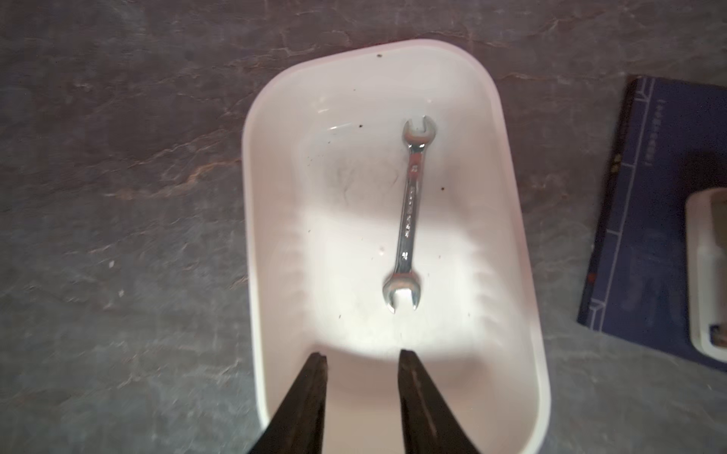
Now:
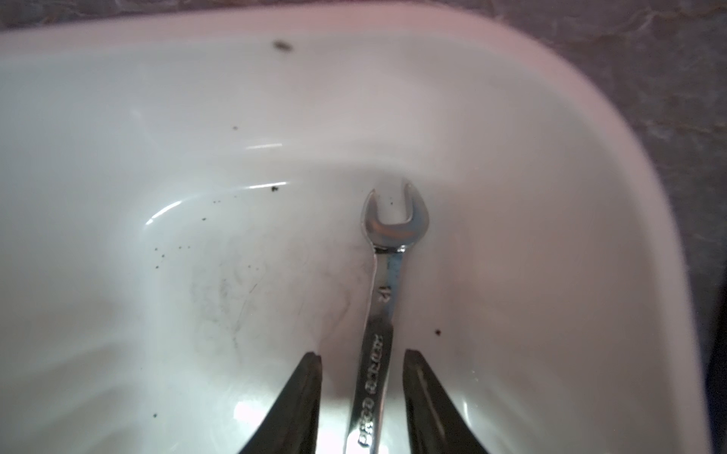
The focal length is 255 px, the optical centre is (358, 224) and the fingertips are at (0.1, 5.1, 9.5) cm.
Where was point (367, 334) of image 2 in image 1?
[406, 188]
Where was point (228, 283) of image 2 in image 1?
[340, 170]
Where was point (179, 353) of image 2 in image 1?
[318, 202]
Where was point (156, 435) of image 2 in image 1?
[310, 239]
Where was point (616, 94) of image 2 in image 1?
[537, 64]
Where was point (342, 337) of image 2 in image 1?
[395, 191]
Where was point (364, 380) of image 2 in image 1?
[406, 208]
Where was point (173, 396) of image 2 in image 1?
[317, 221]
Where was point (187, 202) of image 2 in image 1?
[321, 134]
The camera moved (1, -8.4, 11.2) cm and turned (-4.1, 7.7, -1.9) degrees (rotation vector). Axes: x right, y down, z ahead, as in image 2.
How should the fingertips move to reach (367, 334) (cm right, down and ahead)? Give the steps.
Same point in image 1: (406, 188)
Lens distortion: small, but non-square pixels can throw off triangulation
Depth ≈ 10.5 cm
Right of the camera ≈ 0.4 cm
Down from the camera ≈ 4.2 cm
From the fingertips = (right, down, depth) − fingertips = (0.4, 4.2, 10.5) − (0.1, 5.1, 9.5) = (0.3, -0.9, 1.0) cm
Would the fingertips close on that exact spot? maybe
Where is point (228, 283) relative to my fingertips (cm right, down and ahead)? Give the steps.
Same point in image 1: (340, 170)
Lens distortion: small, but non-square pixels can throw off triangulation
Depth ≈ 10.4 cm
Right of the camera = (x − centre x) × depth / focal length = (228 − 358) × 10.4 / 255 = -5.3 cm
Down from the camera = (y − centre y) × depth / focal length = (283 − 224) × 10.4 / 255 = 2.4 cm
From the fingertips = (right, down, depth) − fingertips = (-5.3, 2.4, 10.4) − (0.1, 5.1, 9.5) = (-5.4, -2.7, 0.9) cm
Would the fingertips close on that exact spot? no
